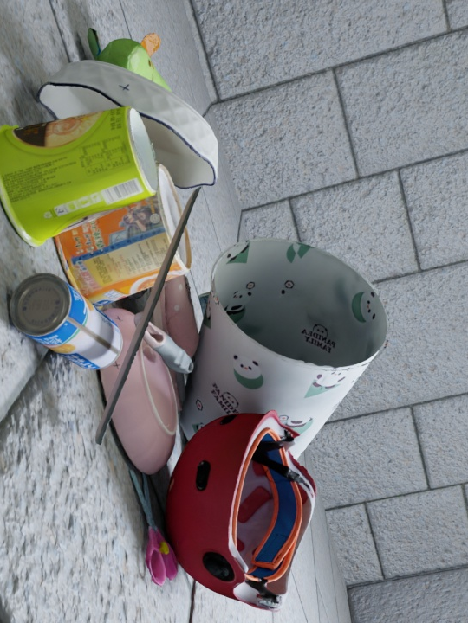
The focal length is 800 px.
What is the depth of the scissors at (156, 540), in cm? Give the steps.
Opposite edges: (129, 467), (167, 581)
Actual size across the line of sight ≈ 12.6 cm
Apparent size = √((167 - 129)² + (581 - 467)²) = 120 px
Depth = focal length × actual size / apparent size = 800 × 12.6 / 120 = 84.0 cm
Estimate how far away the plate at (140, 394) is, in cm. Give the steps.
Opposite edges: (111, 307), (158, 471)
Actual size across the line of sight ≈ 19.2 cm
Apparent size = √((158 - 111)² + (471 - 307)²) = 171 px
Depth = focal length × actual size / apparent size = 800 × 19.2 / 171 = 89.8 cm
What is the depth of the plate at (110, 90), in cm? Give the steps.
Opposite edges: (47, 80), (217, 176)
Actual size across the line of sight ≈ 20.5 cm
Apparent size = √((217 - 47)² + (176 - 80)²) = 195 px
Depth = focal length × actual size / apparent size = 800 × 20.5 / 195 = 84.1 cm
